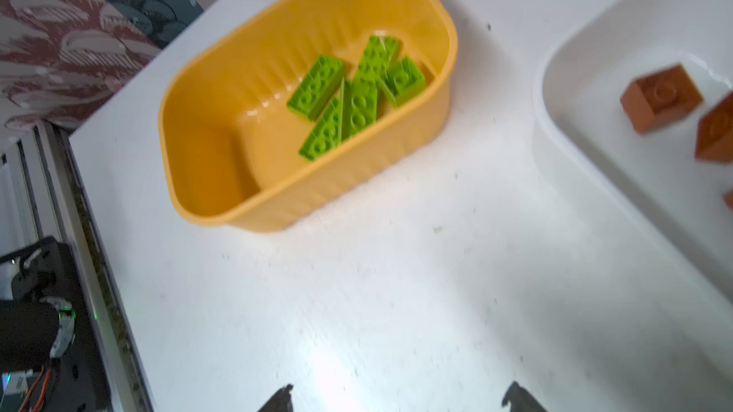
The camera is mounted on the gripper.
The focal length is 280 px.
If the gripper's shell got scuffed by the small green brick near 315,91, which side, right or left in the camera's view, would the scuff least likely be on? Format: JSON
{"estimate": "right"}

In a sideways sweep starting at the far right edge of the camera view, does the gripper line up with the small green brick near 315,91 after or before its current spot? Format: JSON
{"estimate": "after"}

